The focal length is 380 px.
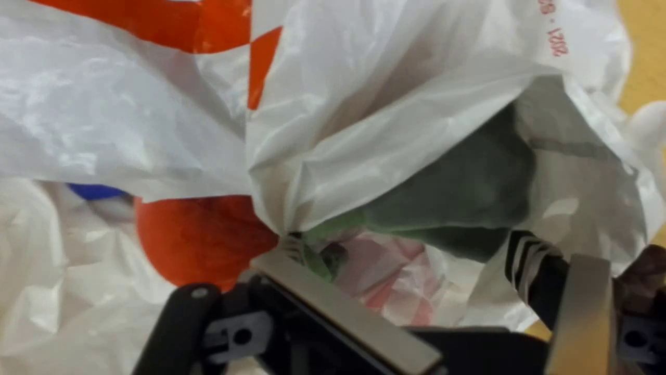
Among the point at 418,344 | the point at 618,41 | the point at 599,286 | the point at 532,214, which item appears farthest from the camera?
the point at 618,41

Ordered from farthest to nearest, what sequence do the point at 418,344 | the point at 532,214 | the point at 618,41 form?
the point at 618,41 > the point at 532,214 > the point at 418,344

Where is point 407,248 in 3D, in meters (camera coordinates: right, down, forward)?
(0.044, 0.035, 0.230)

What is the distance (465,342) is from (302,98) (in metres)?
0.10

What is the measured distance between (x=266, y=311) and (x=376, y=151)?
6.6 centimetres

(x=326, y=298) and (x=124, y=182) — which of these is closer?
(x=326, y=298)

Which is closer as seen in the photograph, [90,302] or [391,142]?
[391,142]

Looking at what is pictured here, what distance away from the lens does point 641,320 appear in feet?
0.36

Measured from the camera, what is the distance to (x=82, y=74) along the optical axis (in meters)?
0.15

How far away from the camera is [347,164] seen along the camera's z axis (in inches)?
5.42

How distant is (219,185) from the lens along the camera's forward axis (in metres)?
0.19

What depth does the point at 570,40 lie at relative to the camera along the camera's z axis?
0.673 ft

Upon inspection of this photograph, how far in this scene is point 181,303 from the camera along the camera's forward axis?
0.10 m

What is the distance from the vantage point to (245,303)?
0.11 m

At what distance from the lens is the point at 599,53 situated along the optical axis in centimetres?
21.1

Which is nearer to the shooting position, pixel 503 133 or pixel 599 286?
pixel 599 286

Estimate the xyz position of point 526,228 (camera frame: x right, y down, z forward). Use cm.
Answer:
(8.7, 1.8, 17.3)

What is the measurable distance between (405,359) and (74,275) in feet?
0.70

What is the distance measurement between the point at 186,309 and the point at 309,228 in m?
0.06

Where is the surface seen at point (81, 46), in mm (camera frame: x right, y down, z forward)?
(-100, -56, 151)

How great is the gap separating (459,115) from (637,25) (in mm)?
184

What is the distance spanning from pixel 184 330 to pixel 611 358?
92 millimetres

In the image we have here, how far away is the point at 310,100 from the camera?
0.473ft
